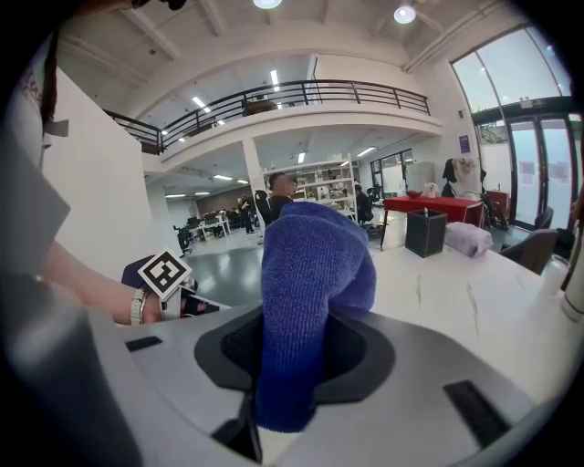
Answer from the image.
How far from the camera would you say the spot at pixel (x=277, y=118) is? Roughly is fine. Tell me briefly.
2.3 m, roughly.
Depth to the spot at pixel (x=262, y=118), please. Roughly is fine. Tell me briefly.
Somewhere near 2.3 m.
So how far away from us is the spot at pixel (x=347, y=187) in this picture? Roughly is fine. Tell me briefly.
About 3.1 m.
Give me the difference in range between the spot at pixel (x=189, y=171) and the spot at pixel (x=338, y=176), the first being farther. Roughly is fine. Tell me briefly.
0.6 m more distance.
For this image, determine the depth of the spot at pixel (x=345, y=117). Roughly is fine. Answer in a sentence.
That's 2.4 m.
